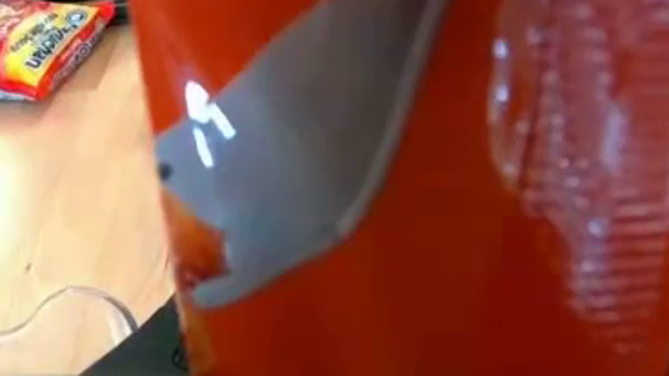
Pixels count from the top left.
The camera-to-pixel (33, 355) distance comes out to 29 cm.
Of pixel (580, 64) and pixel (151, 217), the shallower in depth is pixel (580, 64).
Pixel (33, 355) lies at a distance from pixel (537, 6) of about 32 cm.
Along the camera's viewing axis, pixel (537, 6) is 5 cm out.
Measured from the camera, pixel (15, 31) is 47 cm away.
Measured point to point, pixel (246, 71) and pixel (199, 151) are 1 cm apart.
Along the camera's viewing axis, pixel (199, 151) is 5 cm out.
